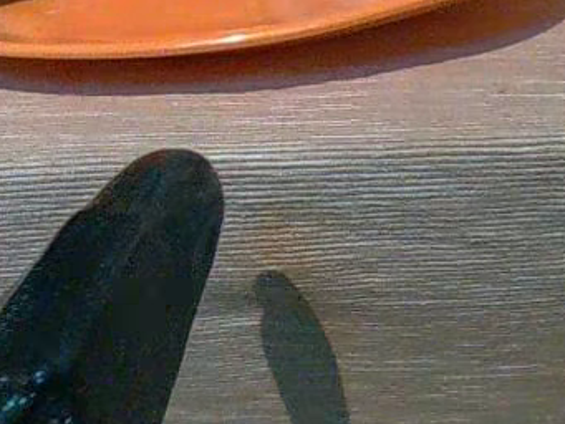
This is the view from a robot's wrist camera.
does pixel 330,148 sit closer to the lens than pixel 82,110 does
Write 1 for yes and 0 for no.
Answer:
1
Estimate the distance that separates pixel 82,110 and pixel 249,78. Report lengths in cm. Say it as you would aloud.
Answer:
four centimetres
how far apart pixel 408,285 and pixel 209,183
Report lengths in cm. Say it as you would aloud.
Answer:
six centimetres
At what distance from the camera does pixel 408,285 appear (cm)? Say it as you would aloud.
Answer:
fifteen centimetres
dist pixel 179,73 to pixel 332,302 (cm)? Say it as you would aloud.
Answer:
six centimetres
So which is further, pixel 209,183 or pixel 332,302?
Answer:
pixel 332,302
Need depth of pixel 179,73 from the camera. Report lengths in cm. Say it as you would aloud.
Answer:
sixteen centimetres
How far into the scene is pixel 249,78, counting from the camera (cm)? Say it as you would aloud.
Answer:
fifteen centimetres
